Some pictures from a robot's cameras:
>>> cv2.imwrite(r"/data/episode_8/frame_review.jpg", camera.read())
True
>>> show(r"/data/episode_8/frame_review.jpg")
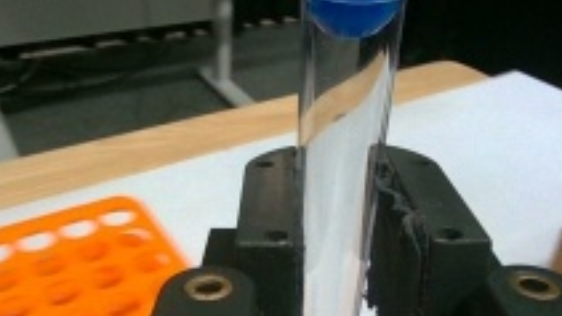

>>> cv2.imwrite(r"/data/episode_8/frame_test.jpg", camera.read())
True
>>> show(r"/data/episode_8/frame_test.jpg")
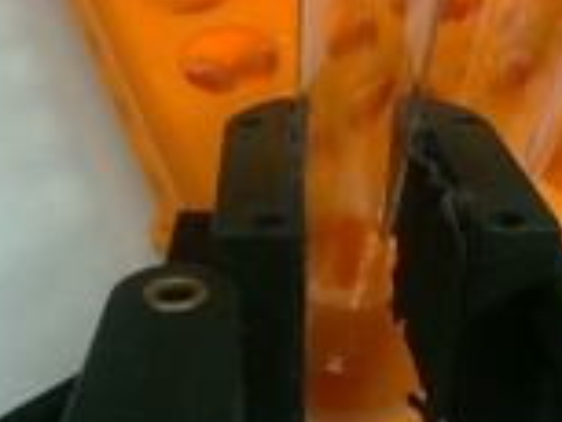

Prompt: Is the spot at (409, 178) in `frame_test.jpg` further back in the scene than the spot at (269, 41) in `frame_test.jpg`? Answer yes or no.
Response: No.

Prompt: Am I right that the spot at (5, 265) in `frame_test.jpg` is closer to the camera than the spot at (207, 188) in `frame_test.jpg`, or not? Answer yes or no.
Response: No.

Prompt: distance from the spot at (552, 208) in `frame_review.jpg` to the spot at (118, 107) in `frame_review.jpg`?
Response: ~162.5 cm.

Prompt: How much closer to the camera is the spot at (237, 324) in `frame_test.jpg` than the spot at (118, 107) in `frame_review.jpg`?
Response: 181.8 cm.

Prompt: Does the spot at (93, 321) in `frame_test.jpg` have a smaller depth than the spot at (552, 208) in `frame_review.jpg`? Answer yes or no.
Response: Yes.

